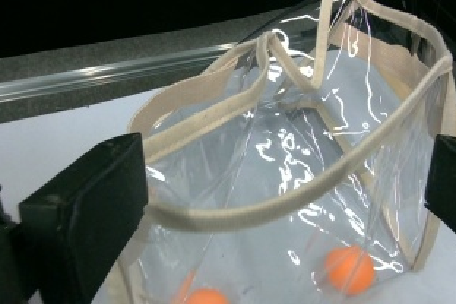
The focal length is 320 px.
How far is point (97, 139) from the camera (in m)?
0.349
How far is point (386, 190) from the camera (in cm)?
32.7
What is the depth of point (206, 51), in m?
1.294
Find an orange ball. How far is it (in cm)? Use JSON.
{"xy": [350, 265], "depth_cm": 29.0}
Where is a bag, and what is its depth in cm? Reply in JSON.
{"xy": [288, 136], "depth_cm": 37.1}
